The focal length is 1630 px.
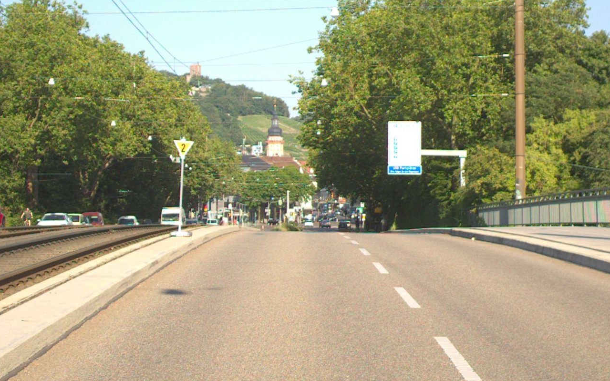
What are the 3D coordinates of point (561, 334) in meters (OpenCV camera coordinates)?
(2.29, 1.28, 14.61)

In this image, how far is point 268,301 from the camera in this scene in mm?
17554

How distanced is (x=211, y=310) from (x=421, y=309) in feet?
7.05

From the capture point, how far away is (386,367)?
12.1 meters

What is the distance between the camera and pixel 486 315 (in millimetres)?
16291

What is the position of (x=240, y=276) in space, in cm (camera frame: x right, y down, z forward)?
(-85, 111, 2134)

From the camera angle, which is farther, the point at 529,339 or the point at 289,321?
the point at 289,321

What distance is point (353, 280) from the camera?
21.0m

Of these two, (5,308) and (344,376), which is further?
(5,308)

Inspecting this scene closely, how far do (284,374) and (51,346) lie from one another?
6.92 feet

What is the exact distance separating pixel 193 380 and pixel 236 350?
5.91ft

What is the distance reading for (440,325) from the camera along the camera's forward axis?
15.1 metres

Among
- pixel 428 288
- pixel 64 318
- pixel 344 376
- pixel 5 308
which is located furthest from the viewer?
pixel 428 288

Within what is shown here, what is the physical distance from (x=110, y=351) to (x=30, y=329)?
2.17 feet

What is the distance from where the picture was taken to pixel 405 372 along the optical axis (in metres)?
11.7

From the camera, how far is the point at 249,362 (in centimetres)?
1232

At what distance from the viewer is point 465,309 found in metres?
16.9

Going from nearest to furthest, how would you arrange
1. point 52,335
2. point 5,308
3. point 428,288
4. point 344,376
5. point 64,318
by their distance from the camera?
point 344,376 < point 52,335 < point 64,318 < point 5,308 < point 428,288

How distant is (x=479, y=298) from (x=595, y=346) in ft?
15.5

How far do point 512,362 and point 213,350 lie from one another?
7.76 ft

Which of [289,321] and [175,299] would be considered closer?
[289,321]

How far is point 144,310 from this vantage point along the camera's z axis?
16.3 meters

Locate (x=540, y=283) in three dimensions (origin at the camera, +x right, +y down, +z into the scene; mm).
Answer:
(3020, 1184, 20985)
